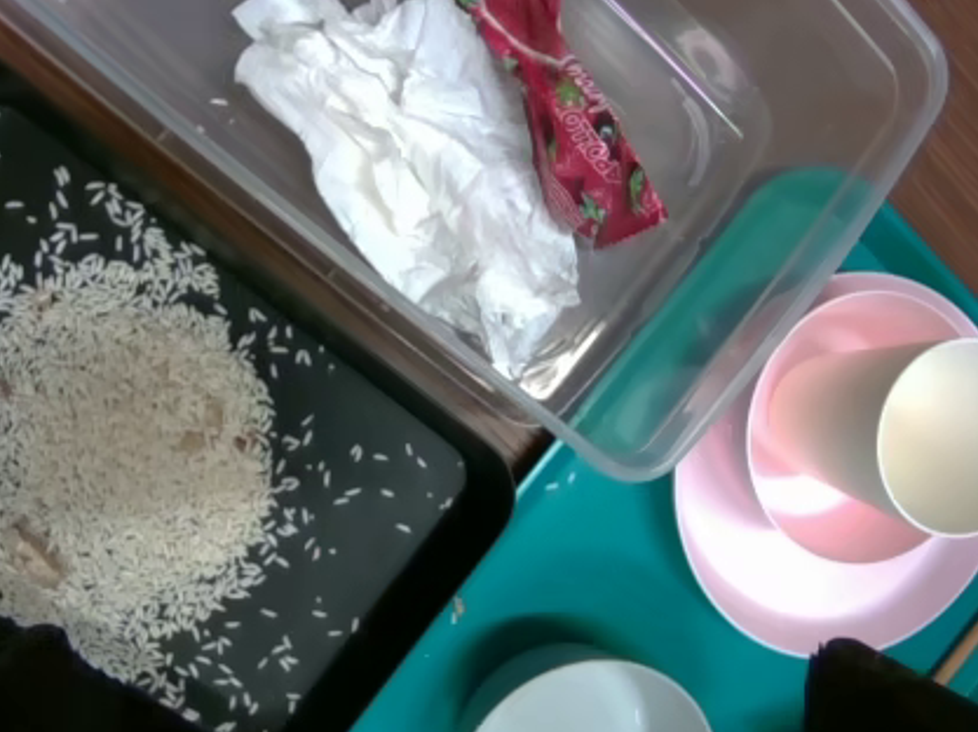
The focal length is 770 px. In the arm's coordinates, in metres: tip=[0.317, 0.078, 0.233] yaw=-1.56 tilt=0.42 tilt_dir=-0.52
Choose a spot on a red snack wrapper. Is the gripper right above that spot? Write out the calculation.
Red snack wrapper: at (601, 198)
Going straight down, the gripper lands at: (319, 424)
Error right in the picture ≈ 0.102 m
Error up in the picture ≈ 0.092 m
Picture right, in the arm's axes = (cos(yaw), sin(yaw)) = (cos(-1.56), sin(-1.56)) = (0.011, -1.000)
Picture up, in the arm's axes = (-sin(yaw), cos(yaw)) = (1.000, 0.011)
Move = error right × picture right + error up × picture up = 0.102 × (0.011, -1.000) + 0.092 × (1.000, 0.011) = (0.093, -0.101) m
New position = tip + move = (0.317, 0.078) + (0.093, -0.101) = (0.410, -0.023) m
Distance to move = √(0.093² + (-0.101)²) = 0.137 m
Lined up (within 0.02 m)? 0.137 ≥ 0.02, so no
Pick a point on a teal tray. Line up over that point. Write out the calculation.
Teal tray: at (580, 580)
Going straight down, the gripper lands at: (319, 424)
Error right in the picture ≈ 0.121 m
Error up in the picture ≈ -0.076 m
Picture right, in the arm's axes = (cos(yaw), sin(yaw)) = (cos(-1.56), sin(-1.56)) = (0.011, -1.000)
Picture up, in the arm's axes = (-sin(yaw), cos(yaw)) = (1.000, 0.011)
Move = error right × picture right + error up × picture up = 0.121 × (0.011, -1.000) + (-0.076) × (1.000, 0.011) = (-0.075, -0.122) m
New position = tip + move = (0.317, 0.078) + (-0.075, -0.122) = (0.242, -0.044) m
Distance to move = √((-0.075)² + (-0.122)²) = 0.143 m
Lined up already (within 0.02 m)? 0.143 ≥ 0.02, so no
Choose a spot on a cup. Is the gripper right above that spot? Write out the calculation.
Cup: at (946, 421)
Going straight down, the gripper lands at: (319, 424)
Error right in the picture ≈ 0.243 m
Error up in the picture ≈ 0.007 m
Picture right, in the arm's axes = (cos(yaw), sin(yaw)) = (cos(-1.56), sin(-1.56)) = (0.011, -1.000)
Picture up, in the arm's axes = (-sin(yaw), cos(yaw)) = (1.000, 0.011)
Move = error right × picture right + error up × picture up = 0.243 × (0.011, -1.000) + 0.007 × (1.000, 0.011) = (0.010, -0.243) m
New position = tip + move = (0.317, 0.078) + (0.010, -0.243) = (0.327, -0.165) m
Distance to move = √(0.010² + (-0.243)²) = 0.243 m
Lined up (within 0.02 m)? 0.243 ≥ 0.02, so no
